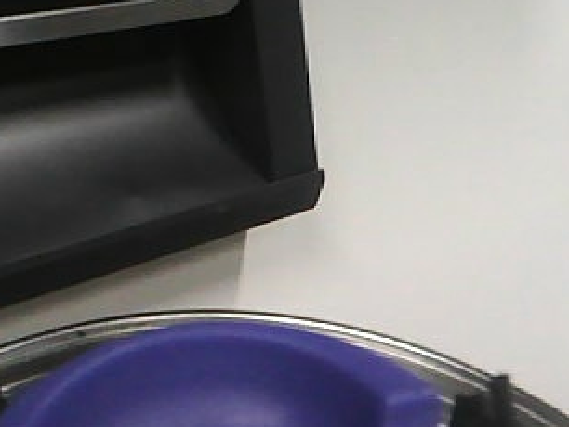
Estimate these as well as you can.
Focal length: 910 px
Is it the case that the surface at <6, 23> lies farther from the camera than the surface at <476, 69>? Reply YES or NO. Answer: NO
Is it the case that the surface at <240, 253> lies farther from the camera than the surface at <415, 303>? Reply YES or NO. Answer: NO
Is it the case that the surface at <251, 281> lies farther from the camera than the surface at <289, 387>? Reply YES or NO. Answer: YES
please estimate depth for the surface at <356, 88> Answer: Roughly 608 mm.
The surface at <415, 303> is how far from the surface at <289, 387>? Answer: Approximately 563 mm.
